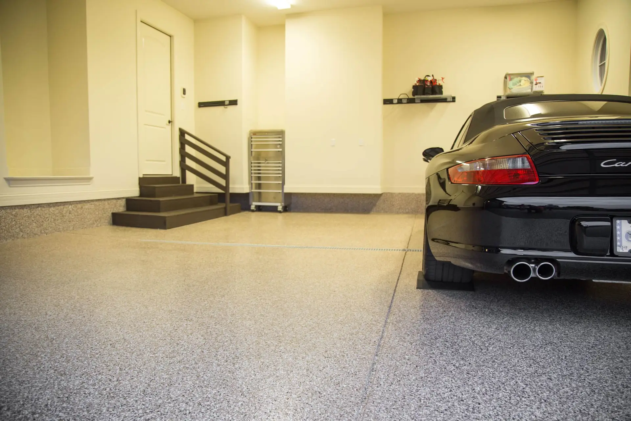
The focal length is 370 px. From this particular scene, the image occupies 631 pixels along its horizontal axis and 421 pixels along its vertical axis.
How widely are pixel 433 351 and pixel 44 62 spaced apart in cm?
573

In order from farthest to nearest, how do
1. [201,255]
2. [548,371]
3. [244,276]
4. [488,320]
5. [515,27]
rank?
[515,27], [201,255], [244,276], [488,320], [548,371]

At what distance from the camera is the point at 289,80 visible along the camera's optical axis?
6465 millimetres

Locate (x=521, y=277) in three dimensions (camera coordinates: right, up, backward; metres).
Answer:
(0.76, -0.25, -1.35)

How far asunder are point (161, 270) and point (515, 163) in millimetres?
2179

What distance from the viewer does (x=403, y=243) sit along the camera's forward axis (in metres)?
3.55

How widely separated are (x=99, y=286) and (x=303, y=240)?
77.2 inches

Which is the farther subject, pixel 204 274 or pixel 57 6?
pixel 57 6

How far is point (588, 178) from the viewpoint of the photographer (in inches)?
49.6

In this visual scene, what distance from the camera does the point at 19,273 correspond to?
236 cm

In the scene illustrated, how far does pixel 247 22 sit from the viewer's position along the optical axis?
6.63 metres

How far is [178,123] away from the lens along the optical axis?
6305 mm

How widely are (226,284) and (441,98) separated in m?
5.52

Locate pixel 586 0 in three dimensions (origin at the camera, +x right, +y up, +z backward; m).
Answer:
(4.09, 3.17, -5.55)

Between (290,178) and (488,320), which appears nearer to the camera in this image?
(488,320)

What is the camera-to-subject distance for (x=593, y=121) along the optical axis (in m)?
1.33

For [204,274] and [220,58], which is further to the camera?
[220,58]

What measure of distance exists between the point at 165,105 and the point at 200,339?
555 cm

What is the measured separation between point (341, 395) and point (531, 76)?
21.8ft

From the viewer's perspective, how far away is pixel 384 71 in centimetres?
666

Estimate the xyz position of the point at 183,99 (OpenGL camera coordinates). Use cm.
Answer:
(-231, 195, -643)

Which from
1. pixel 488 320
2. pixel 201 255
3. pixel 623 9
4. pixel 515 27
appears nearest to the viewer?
pixel 488 320

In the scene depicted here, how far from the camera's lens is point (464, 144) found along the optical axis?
184cm
